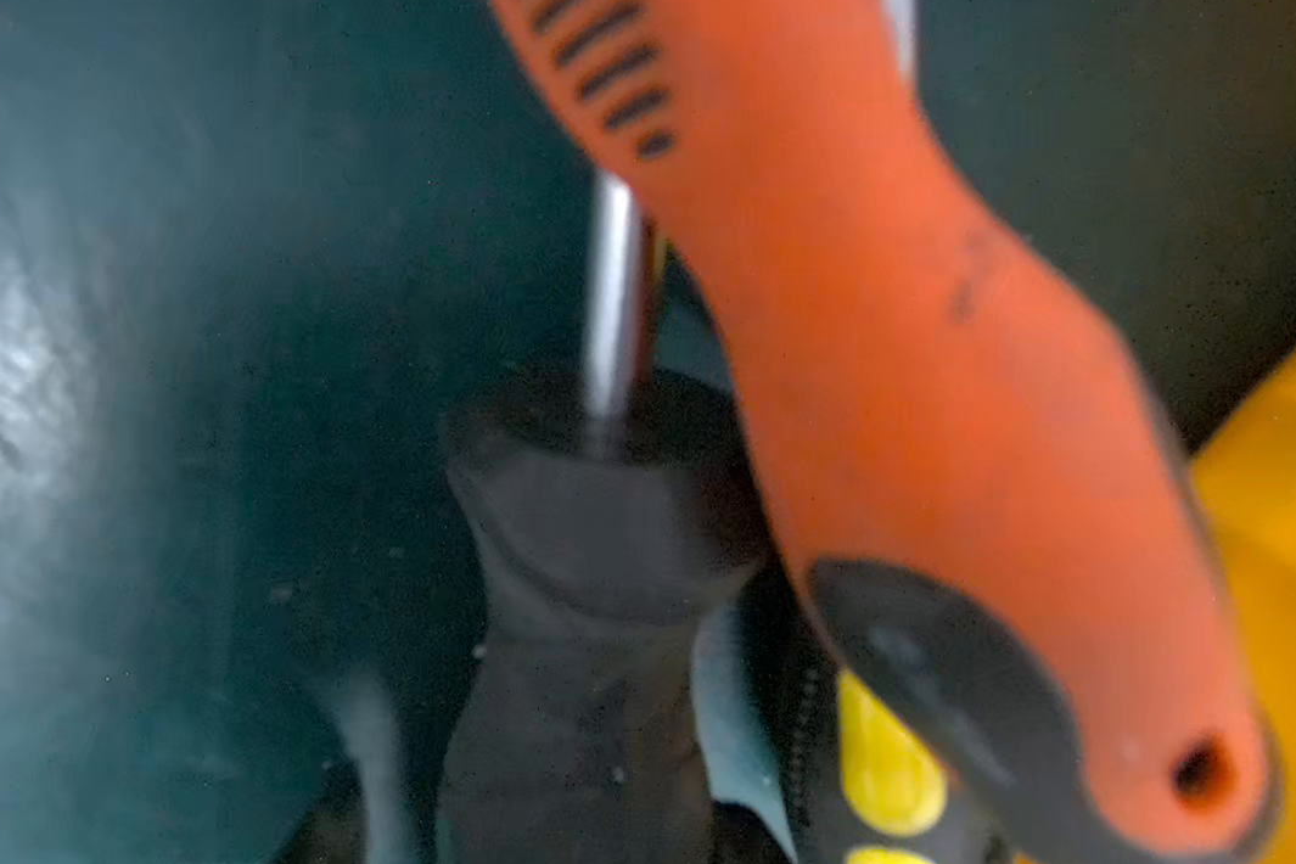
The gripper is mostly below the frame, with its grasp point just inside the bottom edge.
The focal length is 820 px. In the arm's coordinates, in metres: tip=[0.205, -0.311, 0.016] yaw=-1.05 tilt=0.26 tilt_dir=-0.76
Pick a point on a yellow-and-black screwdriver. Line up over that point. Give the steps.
Yellow-and-black screwdriver: pixel (895, 858)
Where the gripper would land: (534, 855)
Gap right in the picture ~ 0.034 m
Gap up in the picture ~ 0.009 m
Picture right, in the arm's axes = (cos(yaw), sin(yaw)) = (cos(-1.05), sin(-1.05)) = (0.498, -0.867)
Picture up, in the arm's axes = (-sin(yaw), cos(yaw)) = (0.867, 0.498)
Move = gap right * picture right + gap up * picture up = 0.034 * (0.498, -0.867) + 0.009 * (0.867, 0.498) = (0.025, -0.025) m
New position = tip + move = (0.205, -0.311) + (0.025, -0.025) = (0.230, -0.336) m
Distance to move = sqrt(0.025**2 + (-0.025)**2) = 0.035 m
Lined up to begin with (within 0.02 m)? 0.035 >= 0.02, so no
